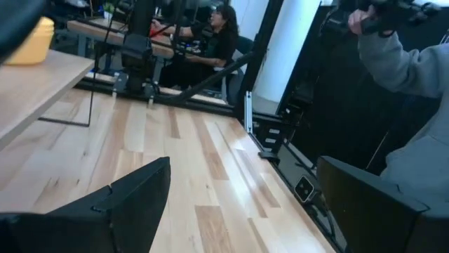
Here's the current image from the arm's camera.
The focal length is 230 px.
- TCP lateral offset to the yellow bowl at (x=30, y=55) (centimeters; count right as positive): -28.2
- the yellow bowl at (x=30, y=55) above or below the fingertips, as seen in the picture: above
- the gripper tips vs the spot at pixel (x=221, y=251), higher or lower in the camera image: higher
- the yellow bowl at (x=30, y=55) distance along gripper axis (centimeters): 23.0
